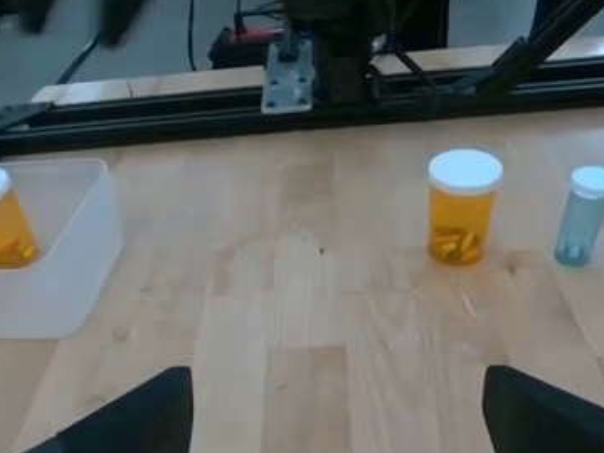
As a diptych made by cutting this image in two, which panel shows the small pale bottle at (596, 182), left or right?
right

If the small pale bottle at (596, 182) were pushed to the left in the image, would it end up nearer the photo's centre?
yes

